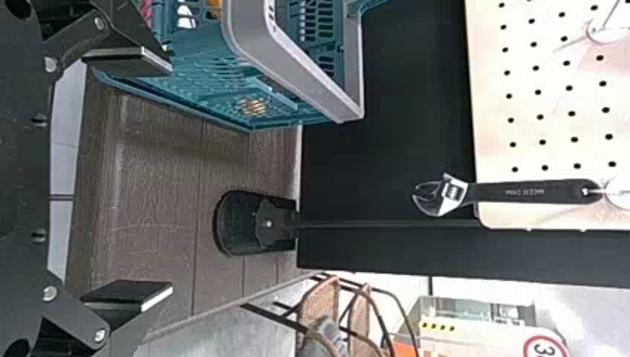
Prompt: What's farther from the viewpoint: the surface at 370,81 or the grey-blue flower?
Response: not in frame

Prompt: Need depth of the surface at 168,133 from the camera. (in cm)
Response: 32.2

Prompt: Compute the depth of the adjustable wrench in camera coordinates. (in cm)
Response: 28.6

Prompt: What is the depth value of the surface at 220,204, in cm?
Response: 38.1

